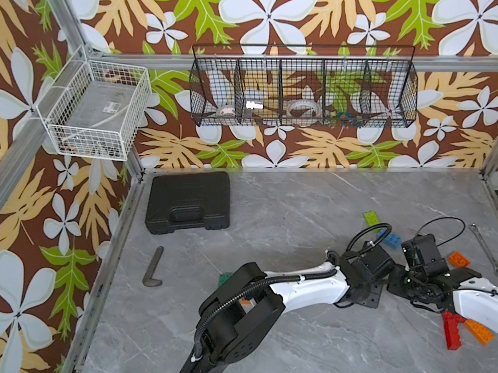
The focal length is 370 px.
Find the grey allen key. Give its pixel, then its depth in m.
(148, 280), 0.969 m
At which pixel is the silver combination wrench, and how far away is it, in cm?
(473, 225), 108.6 cm
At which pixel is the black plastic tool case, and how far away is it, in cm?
(171, 205), 105.9 cm
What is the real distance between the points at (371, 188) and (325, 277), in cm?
62.5
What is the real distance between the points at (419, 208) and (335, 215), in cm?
26.1
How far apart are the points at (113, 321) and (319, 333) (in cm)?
51.4
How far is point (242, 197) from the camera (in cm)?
116.0
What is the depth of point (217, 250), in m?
1.04
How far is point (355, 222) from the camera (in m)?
1.10
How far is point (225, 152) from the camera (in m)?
1.21
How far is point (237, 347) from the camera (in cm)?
51.5
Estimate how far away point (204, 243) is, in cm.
105.4
